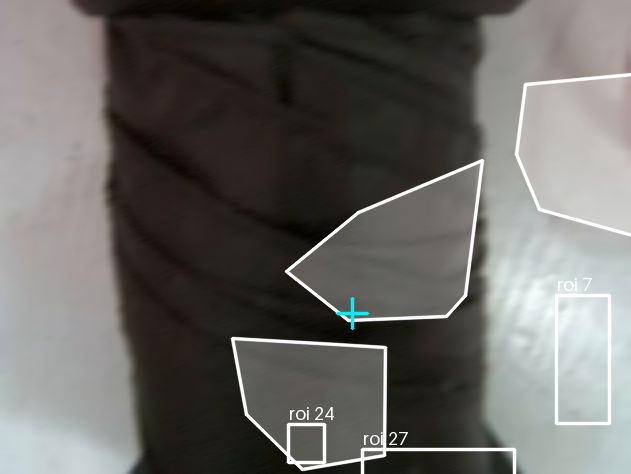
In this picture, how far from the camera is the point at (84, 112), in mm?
About 83 mm.
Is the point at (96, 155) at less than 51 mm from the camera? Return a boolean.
False
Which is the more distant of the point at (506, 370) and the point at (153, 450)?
The point at (506, 370).
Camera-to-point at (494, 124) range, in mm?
About 77 mm.
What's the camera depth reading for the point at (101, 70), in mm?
About 78 mm.
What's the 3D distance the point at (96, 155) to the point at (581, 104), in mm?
About 78 mm.
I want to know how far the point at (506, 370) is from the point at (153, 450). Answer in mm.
About 60 mm.
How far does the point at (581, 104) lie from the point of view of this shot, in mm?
About 74 mm.
